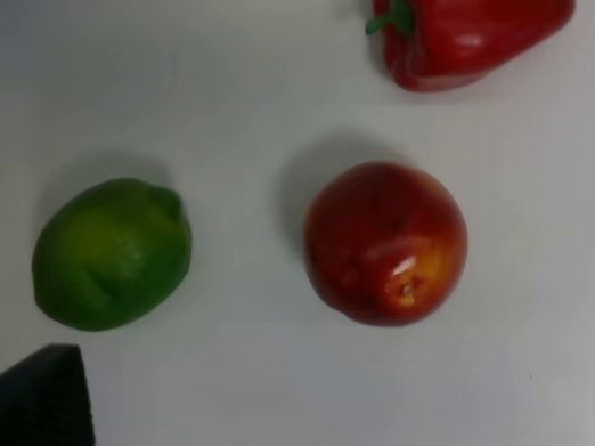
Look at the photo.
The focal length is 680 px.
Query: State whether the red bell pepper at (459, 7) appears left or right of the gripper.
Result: Right, that's it.
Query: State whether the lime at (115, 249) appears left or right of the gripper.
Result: Left, that's it.
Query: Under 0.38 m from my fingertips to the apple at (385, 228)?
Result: yes
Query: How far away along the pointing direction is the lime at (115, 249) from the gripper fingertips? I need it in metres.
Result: The lime at (115, 249) is 0.183 m ahead.
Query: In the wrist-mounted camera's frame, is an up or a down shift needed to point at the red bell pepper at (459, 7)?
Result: Go up.
